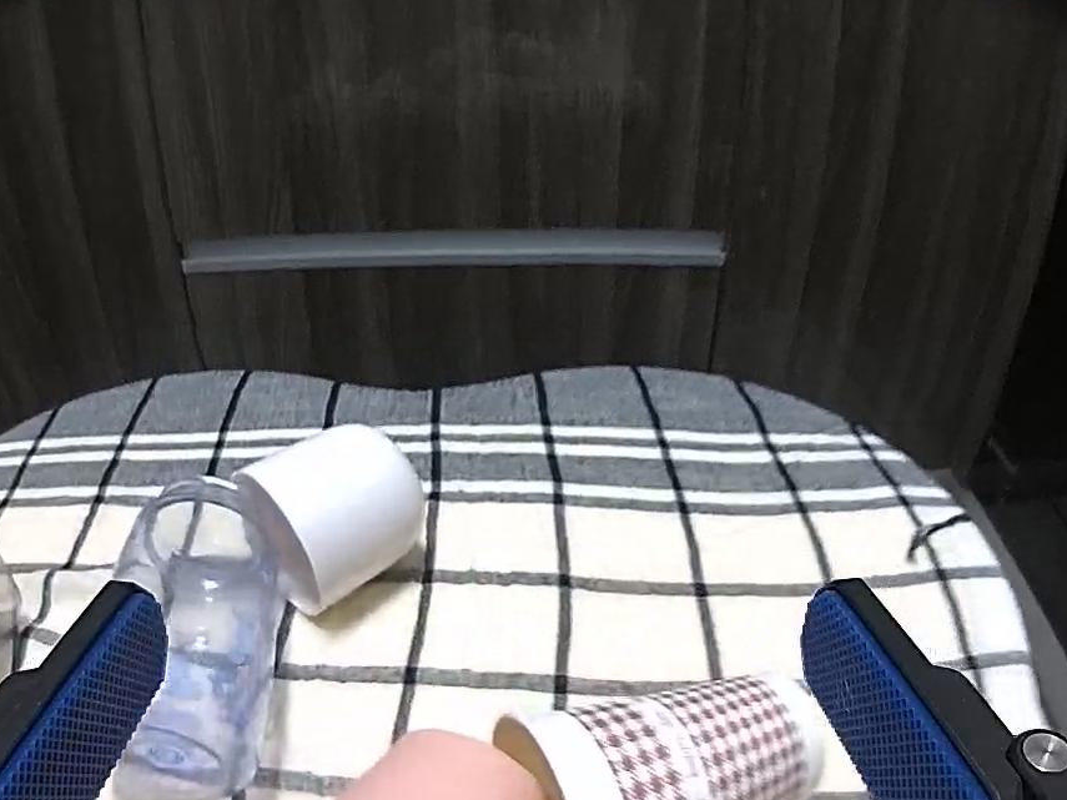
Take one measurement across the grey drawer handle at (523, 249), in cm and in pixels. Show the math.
True size ≈ 58.5 cm
Edges: (183, 254), (725, 247)
Size in the image = √((725 - 183)² + (254 - 247)²) = 542 px
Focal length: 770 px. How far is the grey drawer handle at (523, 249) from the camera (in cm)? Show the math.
Depth = focal length × true size / size in the image = 770 × 58.5 / 542 = 83.1 cm
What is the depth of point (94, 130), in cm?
71.3
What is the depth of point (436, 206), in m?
0.77
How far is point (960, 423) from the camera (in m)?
0.89
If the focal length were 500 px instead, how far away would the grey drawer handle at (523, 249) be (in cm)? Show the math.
Depth = focal length × true size / size in the image = 500 × 58.5 / 542 = 54.0 cm
